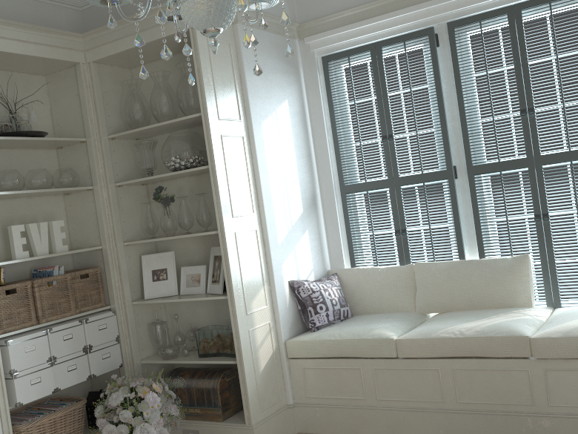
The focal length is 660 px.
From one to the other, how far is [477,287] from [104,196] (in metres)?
2.55

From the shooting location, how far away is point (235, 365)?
4506mm

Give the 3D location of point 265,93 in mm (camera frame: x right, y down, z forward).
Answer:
(-158, -836, 4467)

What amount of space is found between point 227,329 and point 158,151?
1361mm

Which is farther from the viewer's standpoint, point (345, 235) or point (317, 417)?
point (345, 235)

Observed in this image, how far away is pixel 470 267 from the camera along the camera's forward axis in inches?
170

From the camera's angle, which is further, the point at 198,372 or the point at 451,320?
the point at 198,372

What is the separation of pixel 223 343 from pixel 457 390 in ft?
4.88

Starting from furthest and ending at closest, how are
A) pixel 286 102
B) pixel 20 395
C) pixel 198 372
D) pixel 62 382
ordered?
pixel 286 102
pixel 198 372
pixel 62 382
pixel 20 395

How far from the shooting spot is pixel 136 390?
3816 millimetres

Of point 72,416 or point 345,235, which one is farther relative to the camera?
point 345,235

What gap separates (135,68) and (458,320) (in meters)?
2.83

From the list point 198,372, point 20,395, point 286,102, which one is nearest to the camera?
point 20,395

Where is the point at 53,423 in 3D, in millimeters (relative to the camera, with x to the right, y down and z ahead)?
(-1410, 1239, 3961)

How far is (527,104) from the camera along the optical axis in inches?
162

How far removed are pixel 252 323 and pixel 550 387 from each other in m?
1.75

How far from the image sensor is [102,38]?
436 centimetres

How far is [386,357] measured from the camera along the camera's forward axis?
3.95 m

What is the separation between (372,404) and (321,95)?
7.40ft

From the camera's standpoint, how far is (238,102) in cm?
424

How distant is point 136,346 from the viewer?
4.49 m

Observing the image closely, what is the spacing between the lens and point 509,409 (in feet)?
11.8

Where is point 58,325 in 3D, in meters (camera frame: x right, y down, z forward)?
(-1.42, 0.67, 4.06)
